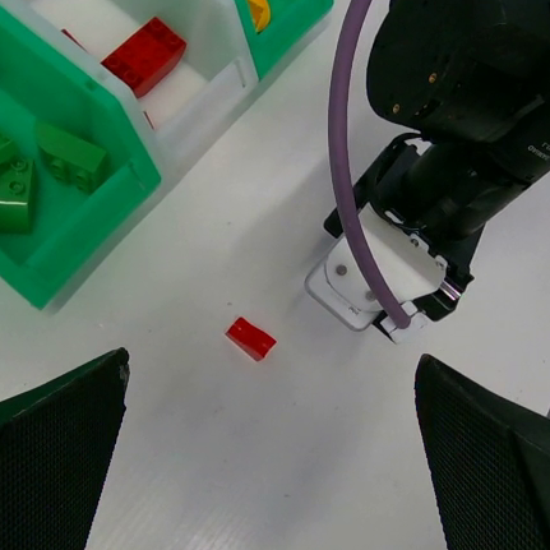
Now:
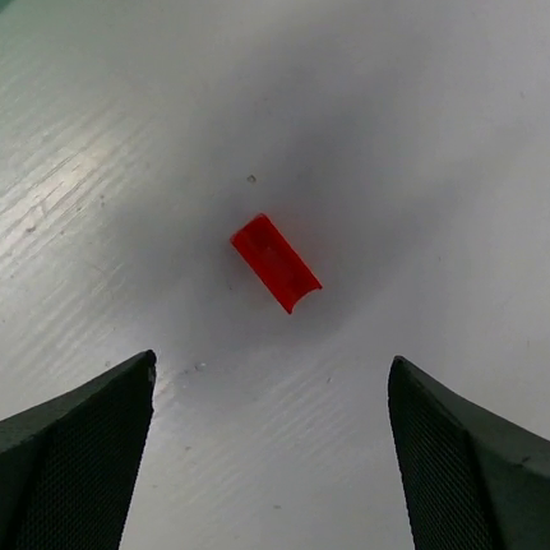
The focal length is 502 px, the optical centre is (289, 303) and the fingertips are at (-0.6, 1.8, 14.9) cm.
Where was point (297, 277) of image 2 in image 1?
[263, 340]
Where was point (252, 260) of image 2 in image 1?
[238, 338]
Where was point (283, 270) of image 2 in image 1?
[254, 338]
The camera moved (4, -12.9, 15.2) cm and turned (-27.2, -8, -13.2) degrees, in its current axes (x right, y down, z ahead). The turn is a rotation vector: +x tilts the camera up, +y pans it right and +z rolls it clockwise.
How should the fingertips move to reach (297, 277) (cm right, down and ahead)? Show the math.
Match in image 1: (263, 340)
Lens distortion: small
Without the rotation = (263, 340) rotated by (27.2, 8, 13.2) degrees = (356, 93)
Shift in y = 93 - 277 = -184 px
Pixels from centre = 93 - 303 = -210 px
Depth = (focal length * move down - pixels from centre * move ahead) / shift = (502 * (-12.9) - (-210) * 15.2) / (-184) = (-6475.8 - (-3192)) / (-184) = -3283.8 / (-184) = 17.8 cm
Right of the camera = (x - centre x) * depth / focal length = (297 - 289) * 17.8 / 502 = 0.3 cm
Down from the camera = (y - centre y) * depth / focal length = (277 - 303) * 17.8 / 502 = -0.9 cm
From the fingertips = (right, down, depth) - fingertips = (0.3, -0.9, 17.8) - (-0.6, 1.8, 14.9) = (0.9, -2.7, 2.9) cm
Would closing now pinch that exact spot? no
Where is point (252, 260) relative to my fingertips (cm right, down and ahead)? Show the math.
Match in image 1: (238, 338)
Lens distortion: small
Without the rotation = (238, 338) rotated by (27.2, 8, 13.2) degrees = (330, 84)
Shift in y = 84 - 260 = -176 px
Pixels from centre = 84 - 303 = -219 px
Depth = (focal length * move down - pixels from centre * move ahead) / shift = (502 * (-12.9) - (-219) * 15.2) / (-176) = (-6475.8 - (-3328.8)) / (-176) = -3147 / (-176) = 17.9 cm
Right of the camera = (x - centre x) * depth / focal length = (252 - 289) * 17.9 / 502 = -1.3 cm
Down from the camera = (y - centre y) * depth / focal length = (260 - 303) * 17.9 / 502 = -1.5 cm
From the fingertips = (right, down, depth) - fingertips = (-1.3, -1.5, 17.9) - (-0.6, 1.8, 14.9) = (-0.7, -3.3, 3.0) cm
Would closing now pinch that exact spot? no
